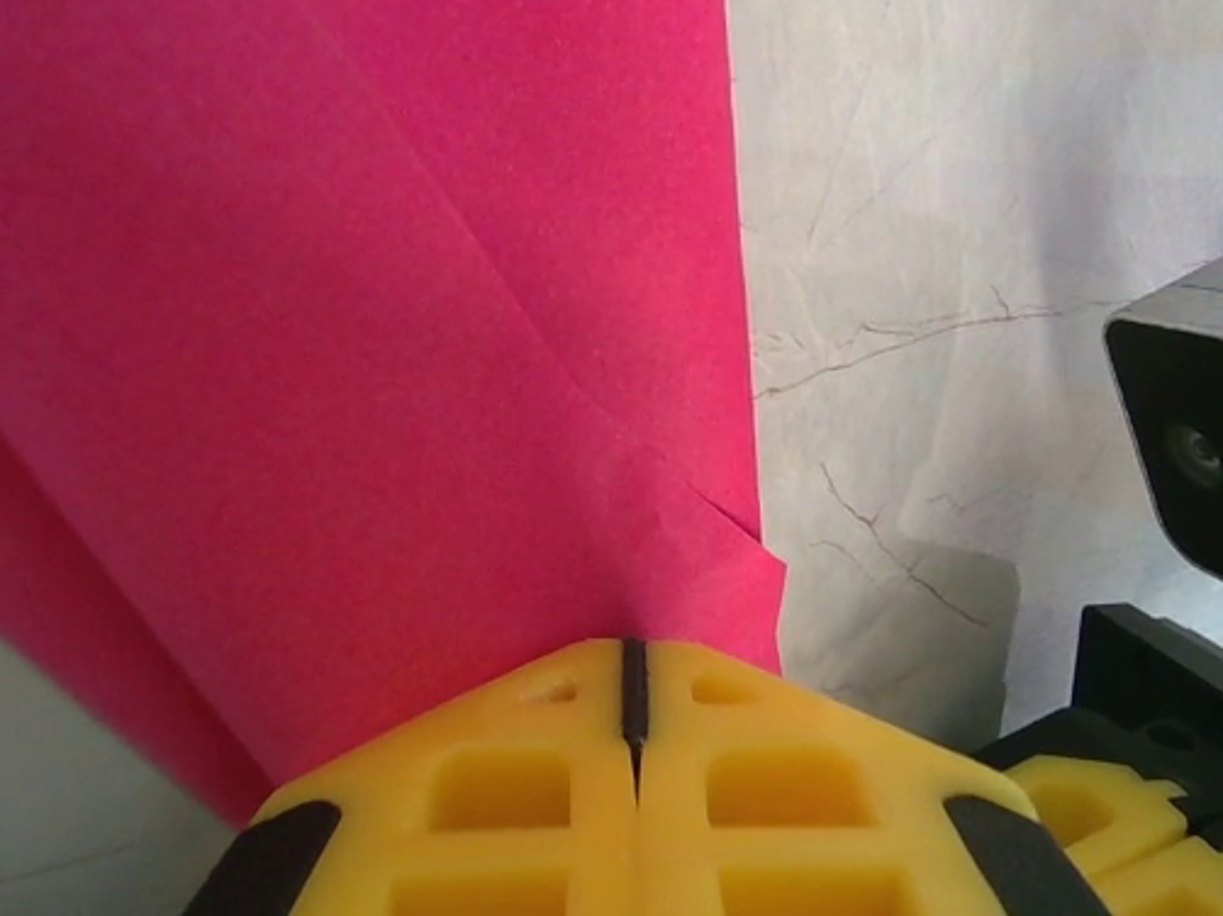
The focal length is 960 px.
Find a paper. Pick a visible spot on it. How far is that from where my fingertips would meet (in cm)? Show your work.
Where the fingertips would meet: at (637, 696), depth ≈ 9.3 cm
Paper: at (337, 454), depth ≈ 6.9 cm
Ahead = object depth − fingertip depth = 6.9 − 9.3 = -2.4 cm
Right of the fingertips ≈ -2.2 cm
Down from the fingertips ≈ -2.6 cm
Straight-line distance = √(ahead² + right² + down²) = √((-2.4)² + (-2.2)² + (-2.6)²) = 4.2 cm
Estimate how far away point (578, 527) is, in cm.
8.6
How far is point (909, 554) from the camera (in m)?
0.132
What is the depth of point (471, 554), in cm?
7.9
